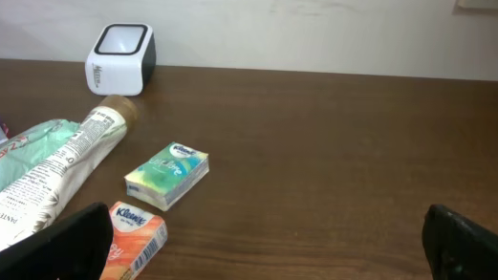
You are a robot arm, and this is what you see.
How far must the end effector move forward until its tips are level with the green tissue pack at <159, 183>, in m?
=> 0.173 m
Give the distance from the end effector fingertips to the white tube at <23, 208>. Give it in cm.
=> 27.4 cm
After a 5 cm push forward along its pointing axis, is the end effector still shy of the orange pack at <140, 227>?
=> yes
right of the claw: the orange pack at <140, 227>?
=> no
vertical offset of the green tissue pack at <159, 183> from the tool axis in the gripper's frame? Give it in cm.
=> 12.3 cm down
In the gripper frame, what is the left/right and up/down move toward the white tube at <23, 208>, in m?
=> 0.209 m left; 0.119 m down
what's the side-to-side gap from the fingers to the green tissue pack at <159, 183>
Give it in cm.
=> 10.4 cm left
